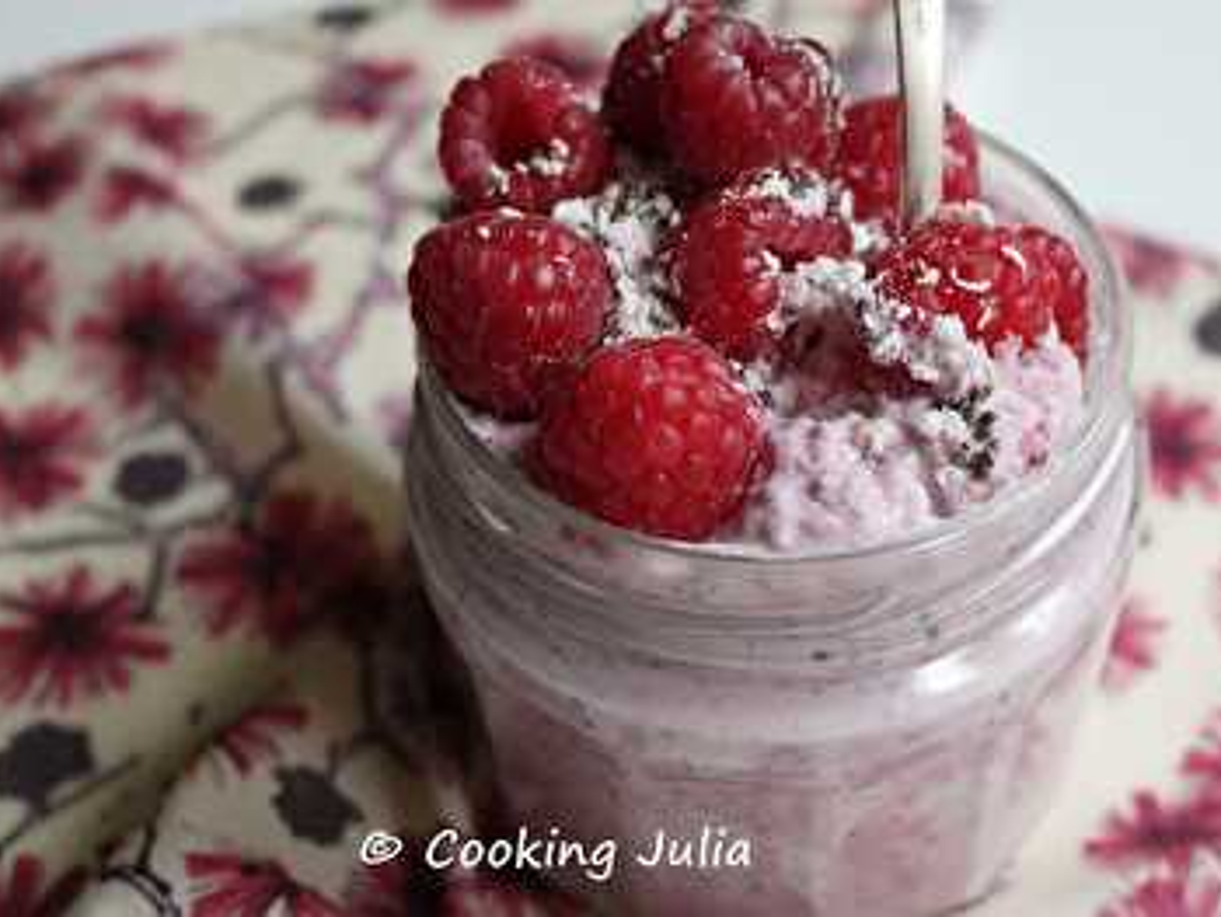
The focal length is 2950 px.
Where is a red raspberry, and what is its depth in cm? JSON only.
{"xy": [654, 441], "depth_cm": 27.9}
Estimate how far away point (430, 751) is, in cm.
34.8
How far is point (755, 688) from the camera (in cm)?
29.8
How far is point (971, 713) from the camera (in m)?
0.31
